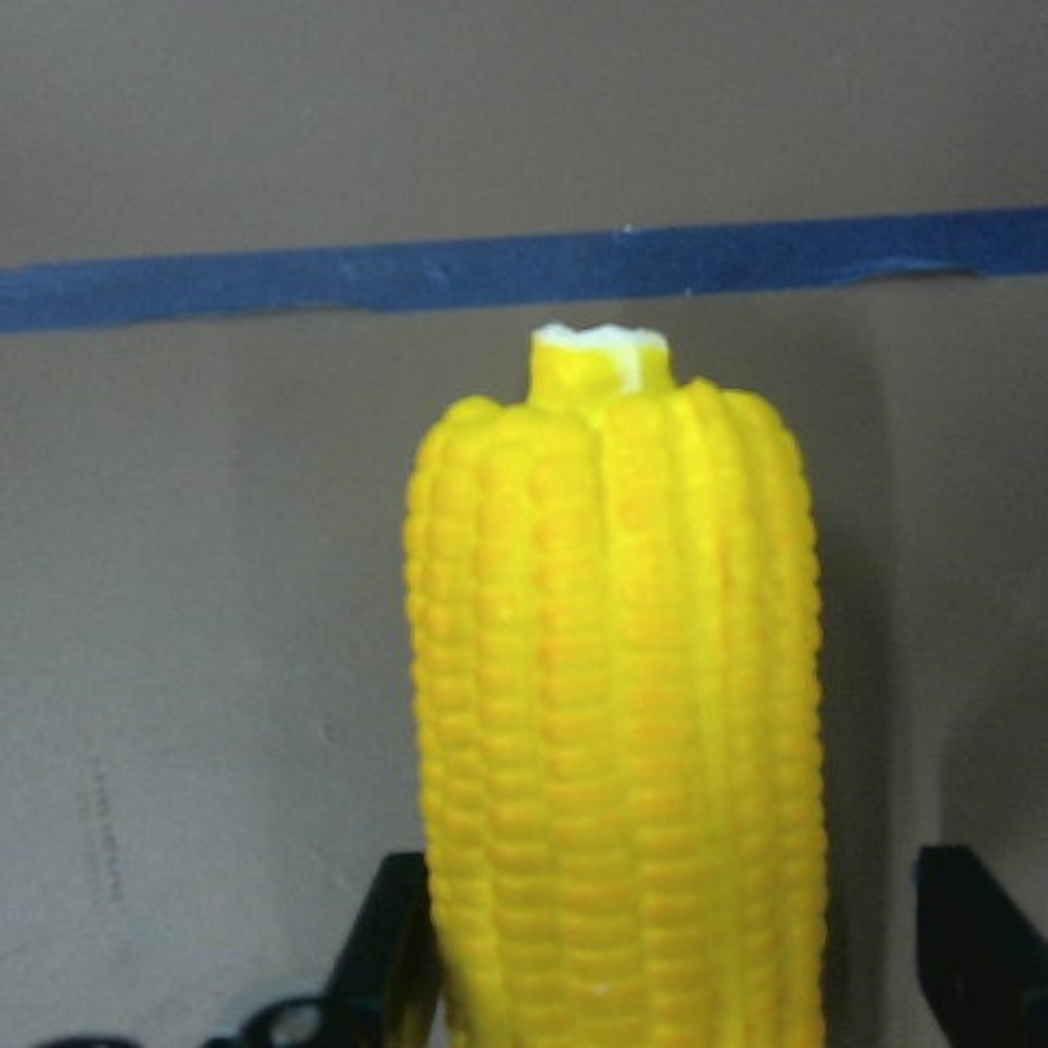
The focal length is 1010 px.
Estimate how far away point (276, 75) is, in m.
0.144
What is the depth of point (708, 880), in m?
0.113
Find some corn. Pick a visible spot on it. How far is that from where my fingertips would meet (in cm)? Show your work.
Where the fingertips would meet: pixel (673, 892), depth ≈ 16.0 cm
Corn: pixel (616, 697), depth ≈ 11.0 cm
Ahead = object depth - fingertip depth = 11.0 - 16.0 = -5.0 cm
Right of the fingertips ≈ -1.0 cm
Down from the fingertips ≈ -3.9 cm
Total distance = sqrt(ahead^2 + right^2 + down^2) = sqrt((-5.0)^2 + (-1.0)^2 + (-3.9)^2) = 6.4 cm
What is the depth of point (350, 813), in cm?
15.5
